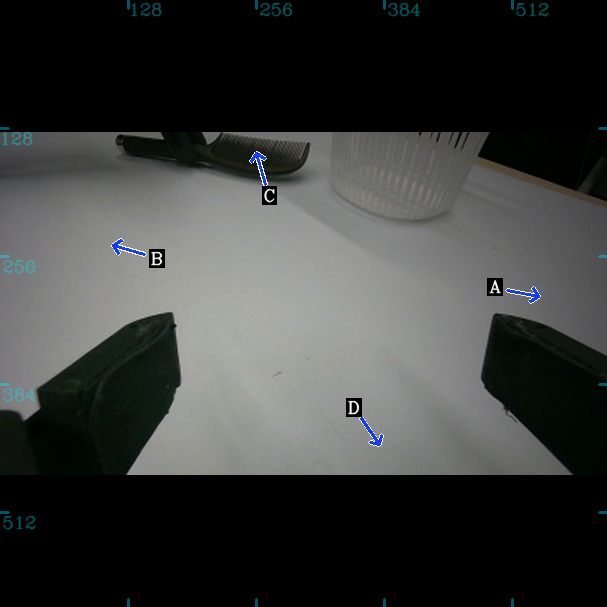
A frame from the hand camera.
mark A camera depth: 0.225 m
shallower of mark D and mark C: mark D
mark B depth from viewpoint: 0.244 m
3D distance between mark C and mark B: 0.186 m
